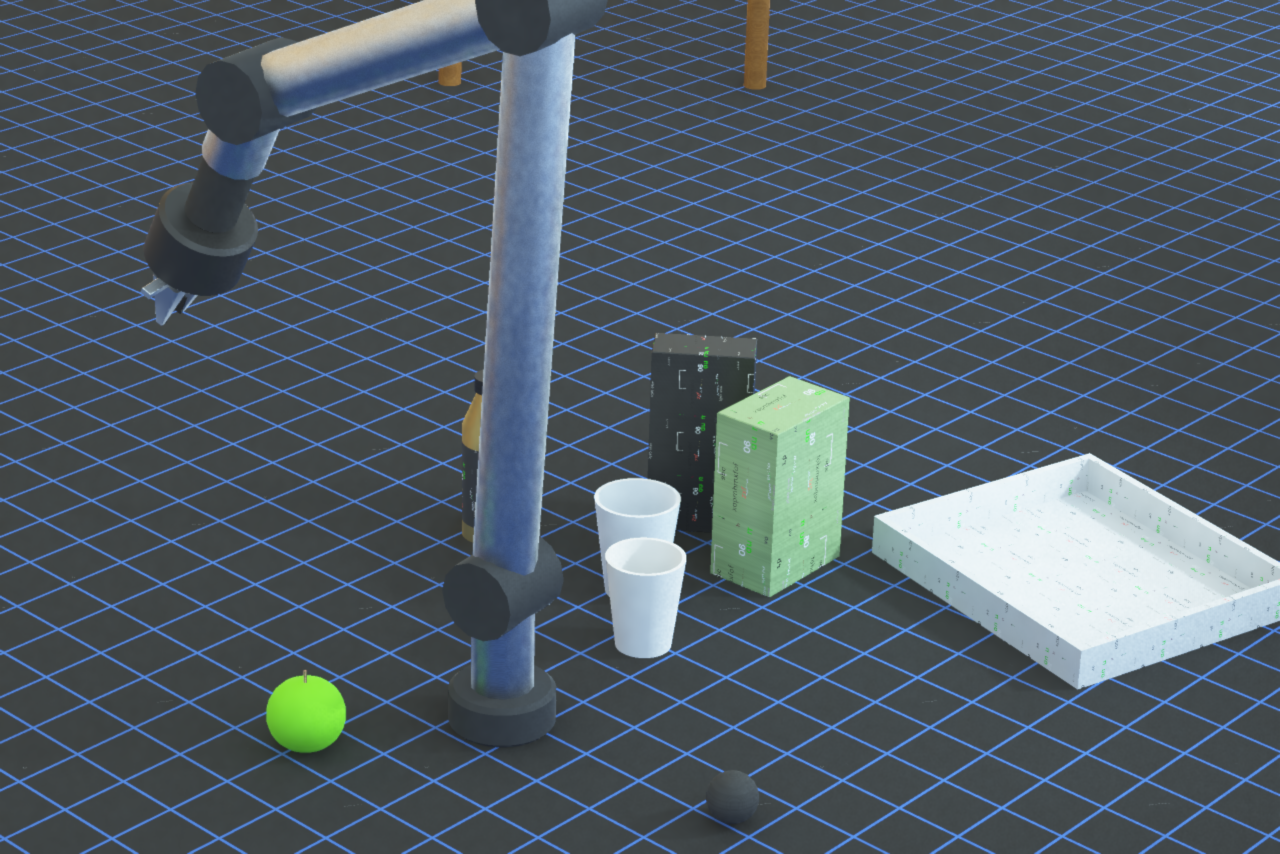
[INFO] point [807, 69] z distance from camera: 3.86 m
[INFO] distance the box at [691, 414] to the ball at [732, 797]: 0.49 m
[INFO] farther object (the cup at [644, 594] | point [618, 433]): Point [618, 433]
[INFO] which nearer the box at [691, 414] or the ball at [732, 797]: The ball
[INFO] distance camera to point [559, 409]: 2.92 m
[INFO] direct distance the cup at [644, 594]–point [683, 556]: 0.05 m
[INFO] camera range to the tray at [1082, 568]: 2.65 m
